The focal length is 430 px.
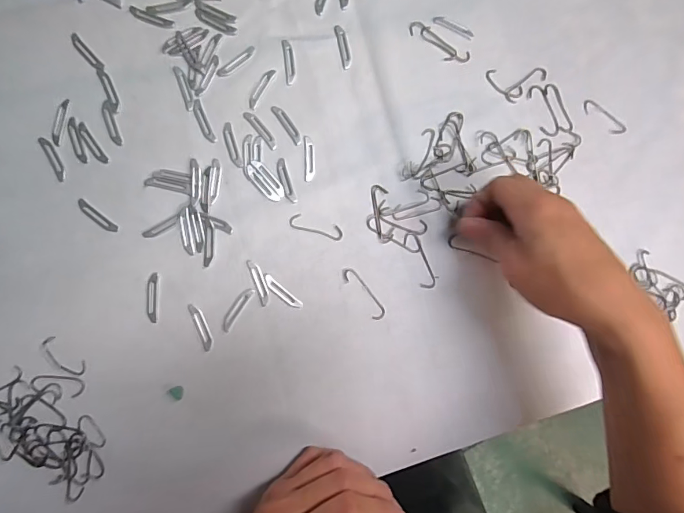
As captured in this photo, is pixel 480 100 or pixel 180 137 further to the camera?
pixel 480 100

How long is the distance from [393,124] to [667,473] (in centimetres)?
27.1

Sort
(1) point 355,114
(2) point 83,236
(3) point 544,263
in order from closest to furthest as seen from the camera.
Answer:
(3) point 544,263, (2) point 83,236, (1) point 355,114

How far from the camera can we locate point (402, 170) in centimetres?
32.8

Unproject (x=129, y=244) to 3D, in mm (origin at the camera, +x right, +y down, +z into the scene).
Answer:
(-147, -8, 294)

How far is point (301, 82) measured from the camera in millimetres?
326

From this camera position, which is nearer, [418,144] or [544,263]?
[544,263]

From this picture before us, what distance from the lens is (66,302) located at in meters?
0.283

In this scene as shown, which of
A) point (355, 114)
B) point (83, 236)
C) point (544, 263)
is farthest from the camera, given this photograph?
point (355, 114)

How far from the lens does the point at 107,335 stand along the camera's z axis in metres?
0.286

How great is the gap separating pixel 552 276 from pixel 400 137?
156 mm

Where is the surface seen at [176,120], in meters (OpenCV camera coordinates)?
(-0.120, -0.099, 0.309)

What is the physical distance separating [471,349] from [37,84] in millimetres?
365

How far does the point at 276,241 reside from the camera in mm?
310

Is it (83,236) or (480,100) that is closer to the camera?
(83,236)

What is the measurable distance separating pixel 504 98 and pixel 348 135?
0.433 feet

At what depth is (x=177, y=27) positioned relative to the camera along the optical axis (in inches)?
12.41

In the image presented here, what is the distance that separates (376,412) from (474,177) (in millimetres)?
193

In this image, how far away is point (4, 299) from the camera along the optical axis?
0.909ft

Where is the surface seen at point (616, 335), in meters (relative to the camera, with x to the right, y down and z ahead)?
(0.143, 0.041, 0.228)

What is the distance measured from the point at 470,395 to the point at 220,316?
19.2 centimetres

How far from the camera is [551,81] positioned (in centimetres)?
35.6

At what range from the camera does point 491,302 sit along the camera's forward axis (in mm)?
331
